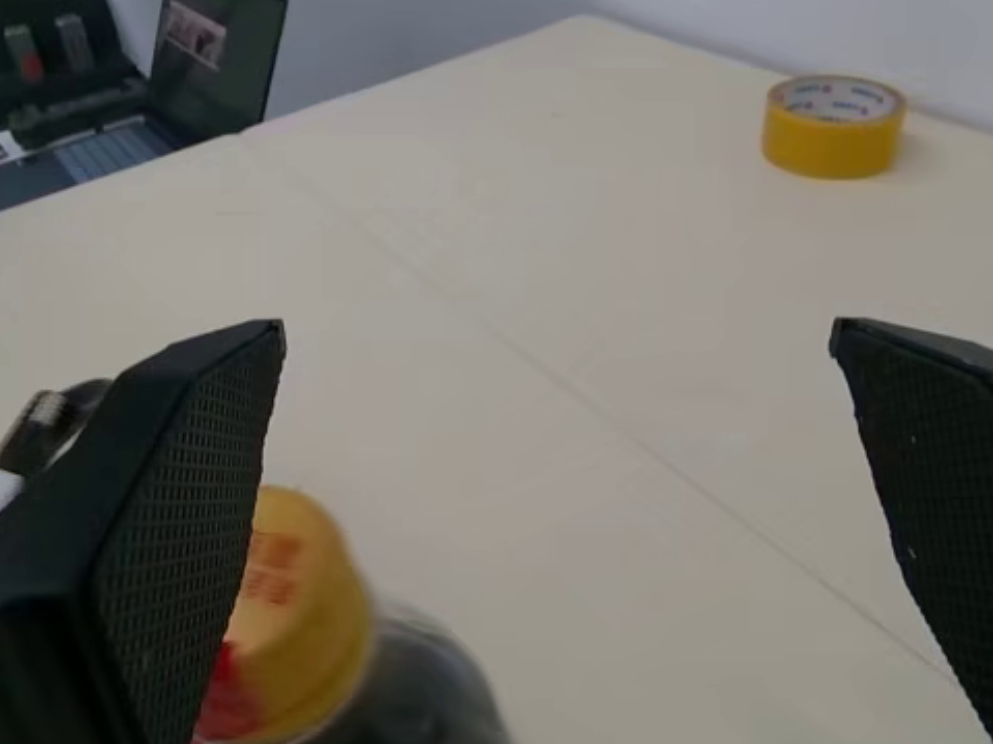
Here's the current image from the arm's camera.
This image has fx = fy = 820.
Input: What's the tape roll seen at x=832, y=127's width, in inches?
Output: Just about 3.4 in.
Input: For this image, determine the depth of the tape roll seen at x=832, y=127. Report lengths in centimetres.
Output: It's roughly 53.8 cm from the lens.
